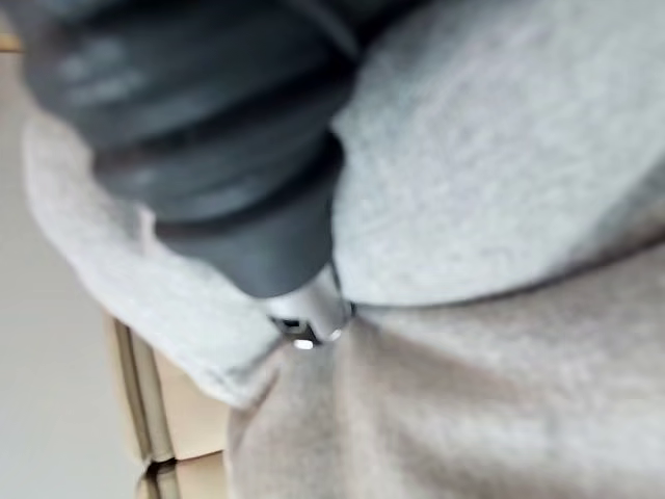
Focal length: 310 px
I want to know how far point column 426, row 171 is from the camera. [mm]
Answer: I'd estimate 67 mm.
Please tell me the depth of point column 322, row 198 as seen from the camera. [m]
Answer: I'd estimate 0.069 m.
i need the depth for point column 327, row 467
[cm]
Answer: Looks like 8.8 cm.
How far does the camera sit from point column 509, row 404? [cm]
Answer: Approximately 7.6 cm.
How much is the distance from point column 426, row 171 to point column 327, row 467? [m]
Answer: 0.082 m or so.
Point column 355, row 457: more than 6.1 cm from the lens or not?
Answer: Yes.
